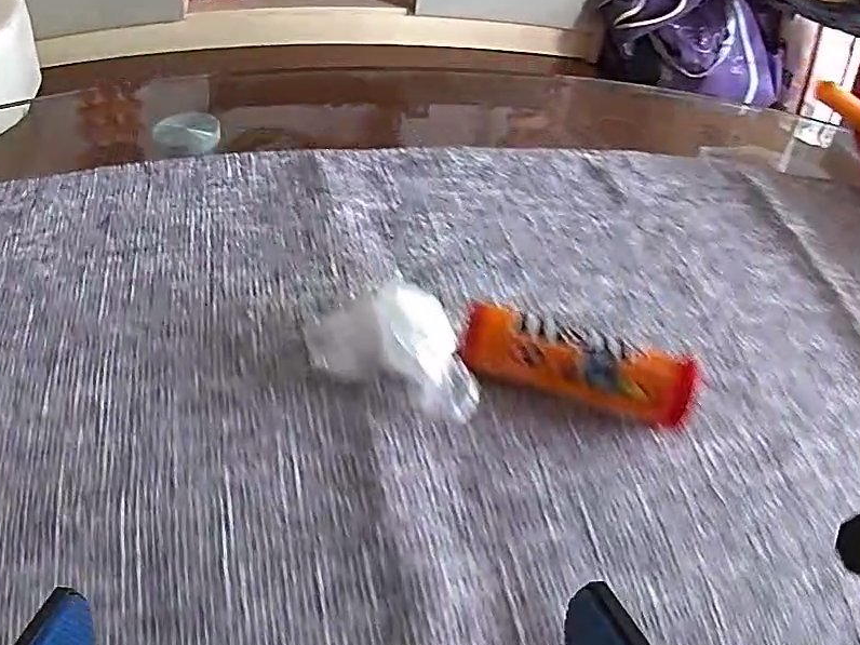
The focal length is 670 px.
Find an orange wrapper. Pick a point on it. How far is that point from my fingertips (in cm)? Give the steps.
Where the fingertips would meet: at (335, 587), depth ≈ 13.1 cm
Orange wrapper: at (528, 350), depth ≈ 25.2 cm
Ahead = object depth - fingertip depth = 25.2 - 13.1 = 12.1 cm
Right of the fingertips ≈ 7.5 cm
Down from the fingertips ≈ -6.0 cm
Total distance = √(ahead² + right² + down²) = √(12.1² + 7.5² + (-6.0)²) = 15.4 cm
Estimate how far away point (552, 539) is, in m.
0.230
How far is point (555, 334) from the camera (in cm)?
25.1
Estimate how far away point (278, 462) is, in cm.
24.4
